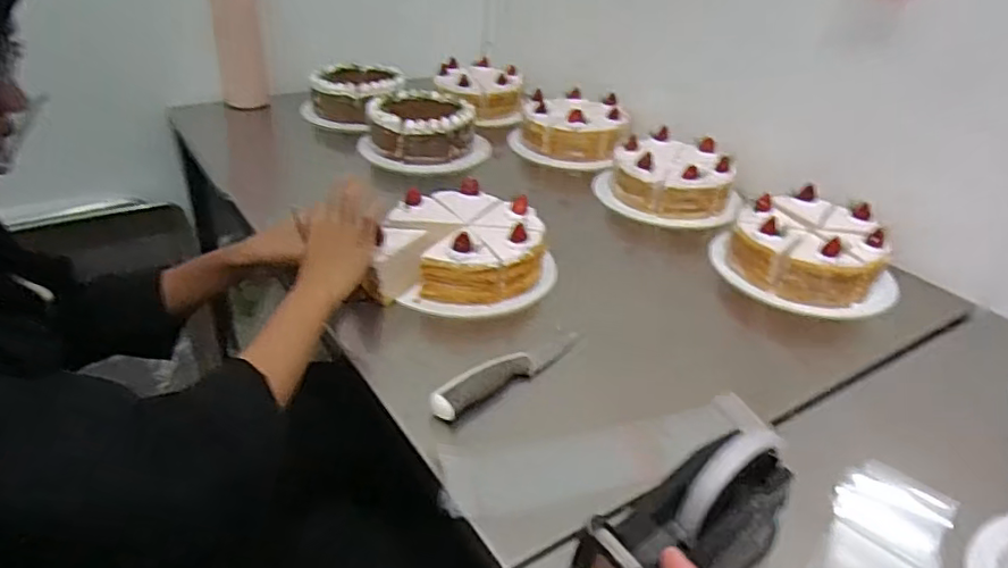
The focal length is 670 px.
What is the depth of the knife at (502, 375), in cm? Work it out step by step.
Edge pixels: (432, 415), (577, 333)
Real size across the line of sight ≈ 15.3 cm
Apparent size = sqrt((577 - 432)^2 + (415 - 333)^2) = 167 px
Distance from the camera = focal length * real size / apparent size = 670 * 15.3 / 167 = 61.4 cm
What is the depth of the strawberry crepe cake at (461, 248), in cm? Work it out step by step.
Edge pixels: (364, 281), (556, 280)
Real size across the line of sight ≈ 21.9 cm
Apparent size = sqrt((556 - 364)^2 + (281 - 280)^2) = 192 px
Distance from the camera = focal length * real size / apparent size = 670 * 21.9 / 192 = 76.4 cm
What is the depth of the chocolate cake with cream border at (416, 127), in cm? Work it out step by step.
Edge pixels: (357, 143), (490, 144)
Real size across the line of sight ≈ 21.5 cm
Apparent size = sqrt((490 - 357)^2 + (144 - 143)^2) = 133 px
Distance from the camera = focal length * real size / apparent size = 670 * 21.5 / 133 = 108.3 cm
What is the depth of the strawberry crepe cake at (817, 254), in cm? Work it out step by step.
Edge pixels: (726, 247), (890, 247)
Real size across the line of sight ≈ 19.8 cm
Apparent size = 890 - 726 = 164 px
Distance from the camera = focal length * real size / apparent size = 670 * 19.8 / 164 = 80.9 cm
